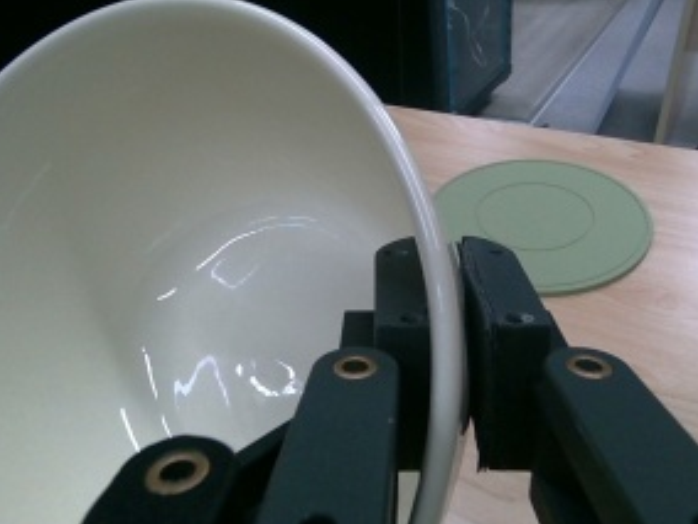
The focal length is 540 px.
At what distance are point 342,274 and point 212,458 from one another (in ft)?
0.349

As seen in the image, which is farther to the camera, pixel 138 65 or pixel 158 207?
pixel 158 207

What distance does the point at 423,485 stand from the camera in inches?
2.90

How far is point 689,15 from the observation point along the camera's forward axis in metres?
1.242

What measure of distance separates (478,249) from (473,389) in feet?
0.090

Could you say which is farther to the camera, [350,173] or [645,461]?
[350,173]

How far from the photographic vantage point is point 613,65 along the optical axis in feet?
6.568

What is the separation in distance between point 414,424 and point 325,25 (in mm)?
1471

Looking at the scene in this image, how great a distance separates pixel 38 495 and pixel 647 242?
344 millimetres

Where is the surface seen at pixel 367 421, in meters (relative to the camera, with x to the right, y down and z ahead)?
(0.002, 0.018, 0.061)

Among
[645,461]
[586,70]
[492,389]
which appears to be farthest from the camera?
[586,70]

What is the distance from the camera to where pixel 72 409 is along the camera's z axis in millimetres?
173

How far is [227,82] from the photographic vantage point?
14.1 centimetres

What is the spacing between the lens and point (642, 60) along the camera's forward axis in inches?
77.49

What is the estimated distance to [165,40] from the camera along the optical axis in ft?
0.435

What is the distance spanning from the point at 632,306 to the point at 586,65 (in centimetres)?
207.1

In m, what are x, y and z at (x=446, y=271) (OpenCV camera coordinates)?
(0.015, 0.001, 0.080)

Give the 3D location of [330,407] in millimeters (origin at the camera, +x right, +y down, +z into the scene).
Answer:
(-2, 17, 64)

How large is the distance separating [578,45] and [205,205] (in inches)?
96.04

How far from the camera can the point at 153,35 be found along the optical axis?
13.1 centimetres

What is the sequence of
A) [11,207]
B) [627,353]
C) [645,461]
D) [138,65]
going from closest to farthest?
[645,461] → [138,65] → [11,207] → [627,353]

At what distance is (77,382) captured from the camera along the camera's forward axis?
176 mm

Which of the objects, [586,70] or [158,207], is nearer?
[158,207]
